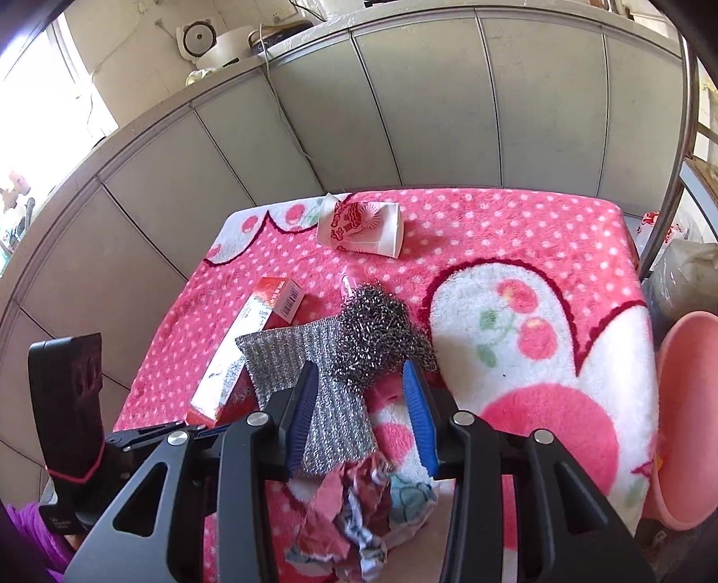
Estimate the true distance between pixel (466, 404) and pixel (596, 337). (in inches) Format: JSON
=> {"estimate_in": 4.2}
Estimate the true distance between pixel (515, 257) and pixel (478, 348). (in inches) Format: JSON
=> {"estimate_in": 3.4}
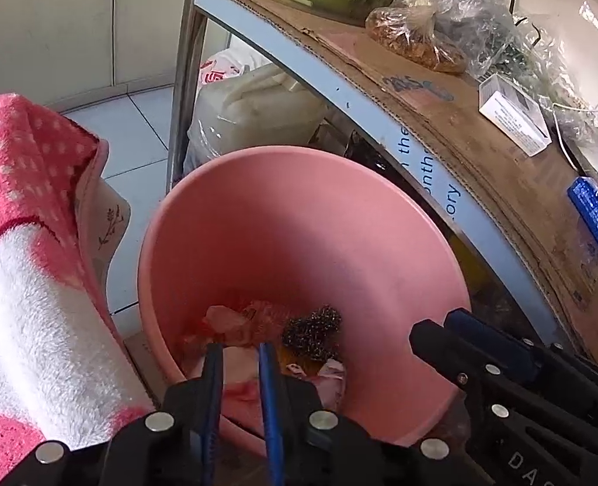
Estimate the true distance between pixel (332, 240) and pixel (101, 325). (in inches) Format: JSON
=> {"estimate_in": 9.5}
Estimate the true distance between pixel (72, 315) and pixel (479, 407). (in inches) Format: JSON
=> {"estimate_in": 6.2}
